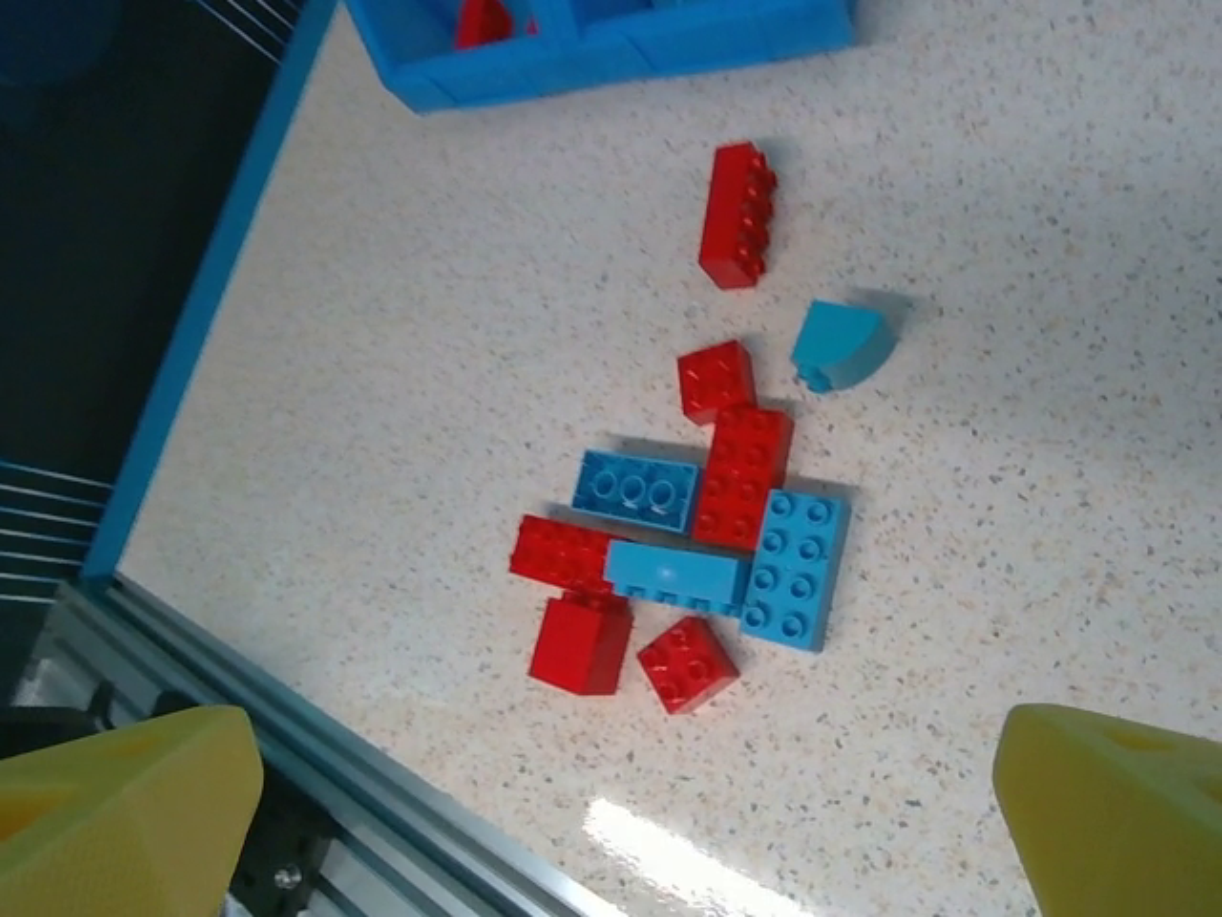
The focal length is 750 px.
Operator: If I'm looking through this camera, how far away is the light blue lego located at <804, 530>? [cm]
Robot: 31.4 cm
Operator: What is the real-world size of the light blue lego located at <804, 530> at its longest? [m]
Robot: 0.061 m
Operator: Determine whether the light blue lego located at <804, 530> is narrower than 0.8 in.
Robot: nope
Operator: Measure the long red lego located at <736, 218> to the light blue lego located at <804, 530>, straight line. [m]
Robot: 0.152 m
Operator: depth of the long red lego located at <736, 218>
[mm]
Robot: 355 mm
